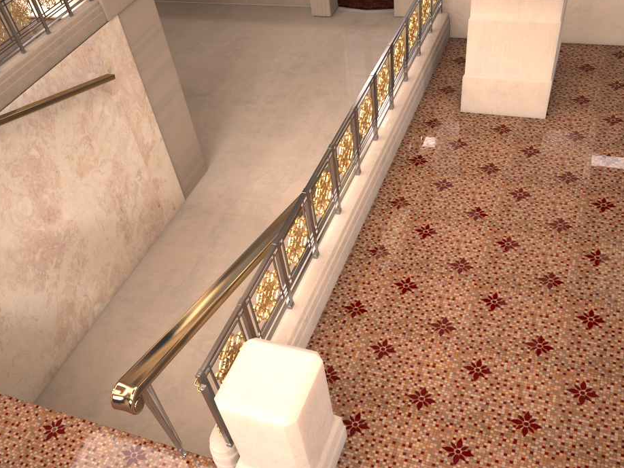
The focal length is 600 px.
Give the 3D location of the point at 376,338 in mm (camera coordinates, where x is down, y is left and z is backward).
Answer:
(643, -397, -3643)

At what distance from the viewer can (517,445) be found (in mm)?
3007

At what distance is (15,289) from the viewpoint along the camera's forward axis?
6.85m

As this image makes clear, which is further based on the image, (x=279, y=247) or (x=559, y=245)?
(x=559, y=245)

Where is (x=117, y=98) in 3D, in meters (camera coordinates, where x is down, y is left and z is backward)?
(-1.74, 2.54, -8.11)

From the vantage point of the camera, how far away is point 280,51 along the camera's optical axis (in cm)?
1333

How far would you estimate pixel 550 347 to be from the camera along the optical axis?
3.43 metres

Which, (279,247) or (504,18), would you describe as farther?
(504,18)

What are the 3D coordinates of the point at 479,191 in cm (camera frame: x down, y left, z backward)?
(-32, -125, -455)

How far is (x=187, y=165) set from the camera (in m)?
9.87

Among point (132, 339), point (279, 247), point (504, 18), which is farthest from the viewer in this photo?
point (132, 339)

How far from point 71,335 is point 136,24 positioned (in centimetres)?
418

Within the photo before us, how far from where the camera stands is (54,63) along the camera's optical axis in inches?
279

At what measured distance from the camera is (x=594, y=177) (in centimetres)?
449

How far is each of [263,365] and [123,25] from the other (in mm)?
6717

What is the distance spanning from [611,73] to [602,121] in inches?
30.7

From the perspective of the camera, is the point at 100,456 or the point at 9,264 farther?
the point at 9,264

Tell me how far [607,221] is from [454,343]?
1506mm

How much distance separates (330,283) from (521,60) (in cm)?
246

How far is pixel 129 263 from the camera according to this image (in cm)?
874

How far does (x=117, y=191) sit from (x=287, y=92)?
15.9 ft

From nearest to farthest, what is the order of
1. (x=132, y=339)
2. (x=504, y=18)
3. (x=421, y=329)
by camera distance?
1. (x=421, y=329)
2. (x=504, y=18)
3. (x=132, y=339)

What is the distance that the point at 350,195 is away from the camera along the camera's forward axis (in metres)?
4.29
